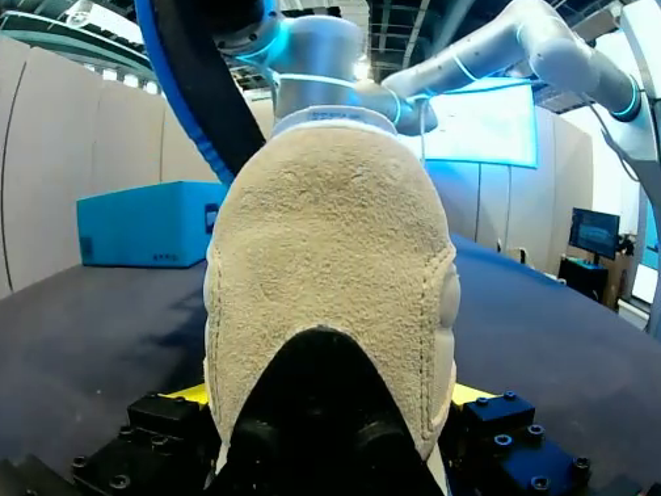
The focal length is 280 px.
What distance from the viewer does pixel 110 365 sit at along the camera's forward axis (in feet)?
0.465

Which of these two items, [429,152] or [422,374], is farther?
[429,152]

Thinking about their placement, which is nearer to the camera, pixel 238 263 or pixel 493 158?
pixel 238 263

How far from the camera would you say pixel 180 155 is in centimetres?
221.7

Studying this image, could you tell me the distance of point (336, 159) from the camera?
0.075 metres

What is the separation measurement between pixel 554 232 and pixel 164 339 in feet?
8.981

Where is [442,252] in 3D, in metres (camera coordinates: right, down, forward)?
(0.033, 0.001, 0.076)

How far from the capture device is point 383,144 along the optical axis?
7.9 centimetres

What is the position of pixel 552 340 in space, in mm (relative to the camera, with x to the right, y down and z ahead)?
(209, 80, 187)

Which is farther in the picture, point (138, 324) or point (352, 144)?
point (138, 324)

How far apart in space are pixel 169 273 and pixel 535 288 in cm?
56.4

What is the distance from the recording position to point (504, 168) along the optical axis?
1865mm

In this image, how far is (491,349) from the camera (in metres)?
0.185

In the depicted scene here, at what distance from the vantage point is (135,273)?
0.369 meters

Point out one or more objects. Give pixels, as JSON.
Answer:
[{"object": "blue-edged insole", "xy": [198, 85]}]

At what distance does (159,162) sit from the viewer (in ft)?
6.866

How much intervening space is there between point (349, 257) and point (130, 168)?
7.947ft

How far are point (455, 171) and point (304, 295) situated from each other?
2289 mm
